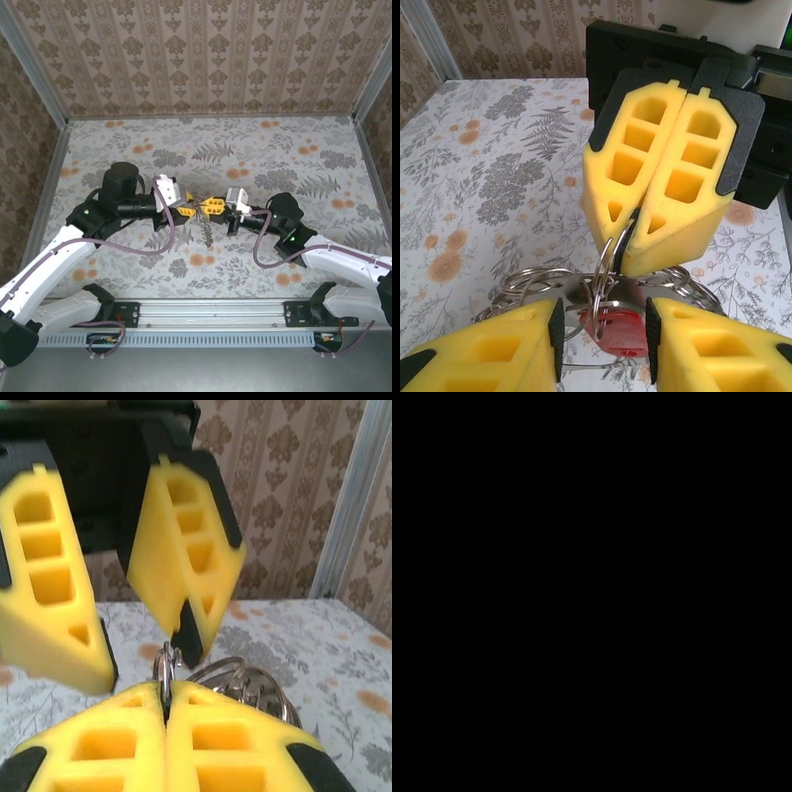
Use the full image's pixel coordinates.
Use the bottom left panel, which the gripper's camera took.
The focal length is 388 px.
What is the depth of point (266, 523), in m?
0.79
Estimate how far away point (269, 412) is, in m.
0.70
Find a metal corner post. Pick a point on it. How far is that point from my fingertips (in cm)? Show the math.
Where the fingertips would meet: pixel (165, 701), depth ≈ 9.3 cm
Metal corner post: pixel (355, 465), depth ≈ 76.5 cm
Ahead = object depth - fingertip depth = 76.5 - 9.3 = 67.2 cm
Right of the fingertips ≈ 38.9 cm
Down from the fingertips ≈ -21.2 cm
Straight-line distance = √(ahead² + right² + down²) = √(67.2² + 38.9² + (-21.2)²) = 80.5 cm
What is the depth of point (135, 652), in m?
0.55
